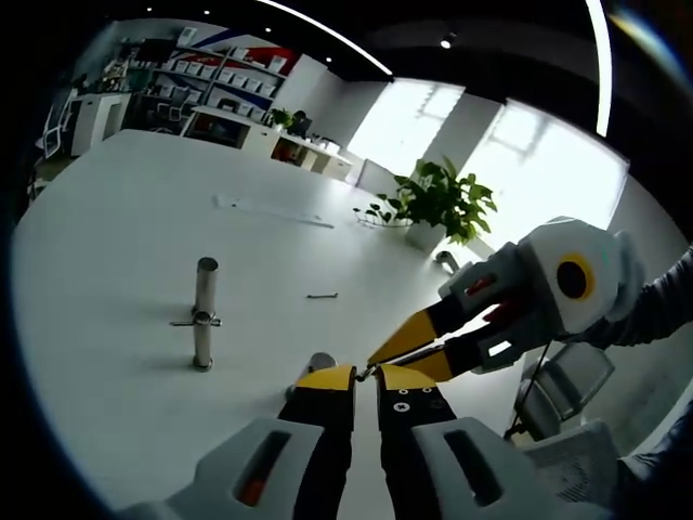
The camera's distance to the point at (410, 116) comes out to 3.09 metres.
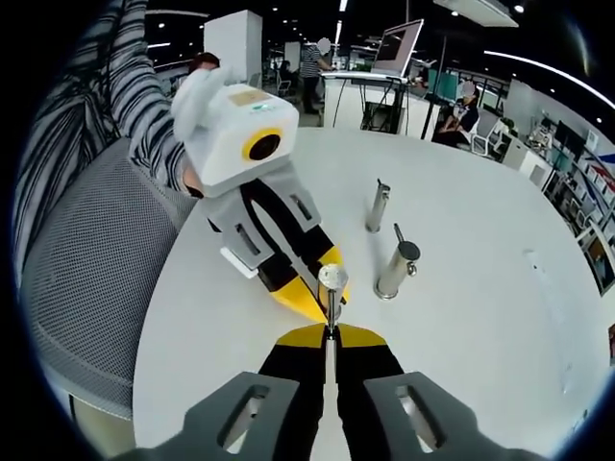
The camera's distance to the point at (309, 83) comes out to 2.97 metres.
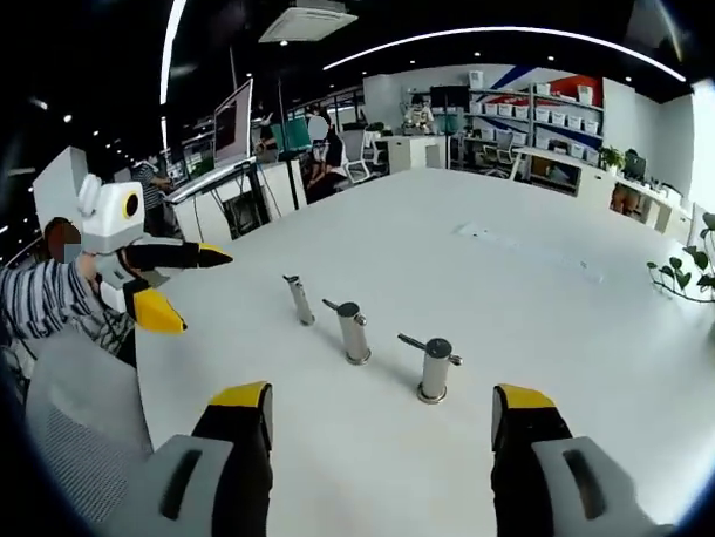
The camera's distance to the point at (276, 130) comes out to 1.68 metres.
